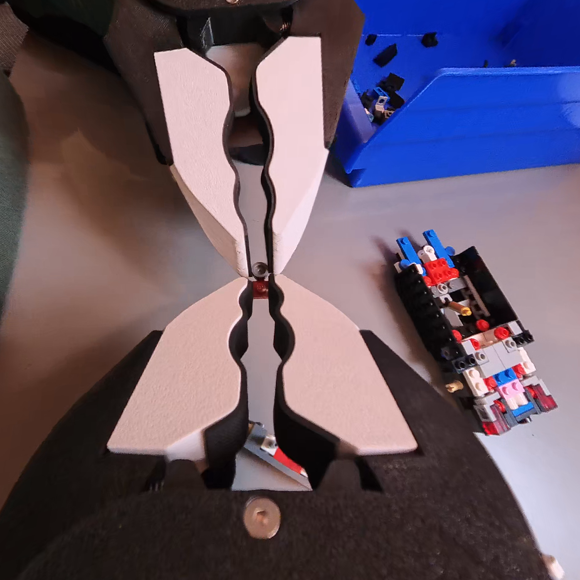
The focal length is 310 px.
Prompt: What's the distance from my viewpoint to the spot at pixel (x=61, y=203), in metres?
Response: Approximately 0.197 m.

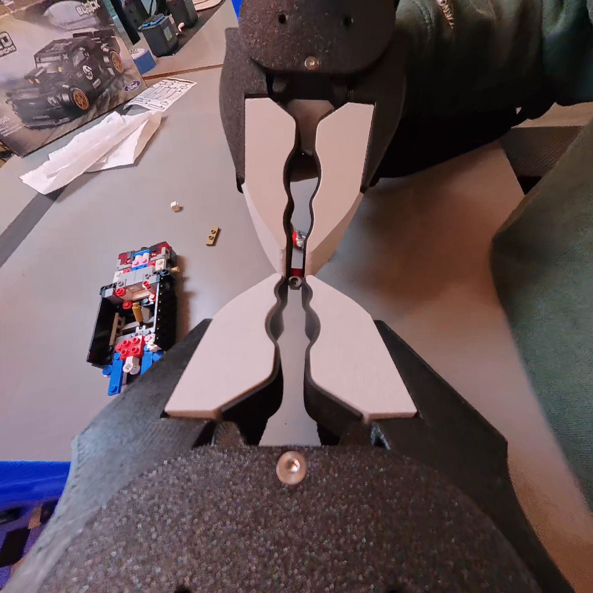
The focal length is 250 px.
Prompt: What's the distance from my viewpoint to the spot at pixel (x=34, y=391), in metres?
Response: Approximately 0.208 m.

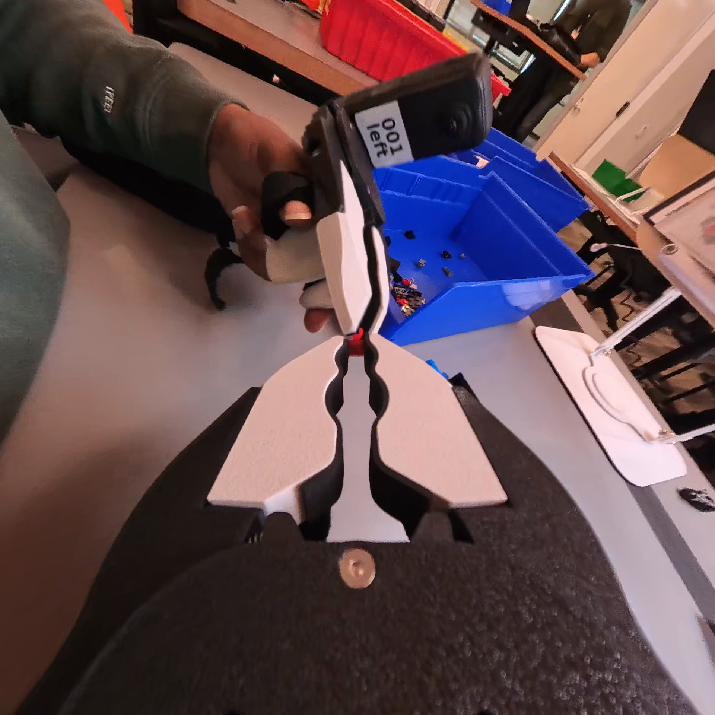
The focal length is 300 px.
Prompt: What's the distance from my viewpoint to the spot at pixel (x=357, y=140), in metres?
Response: Approximately 0.191 m.

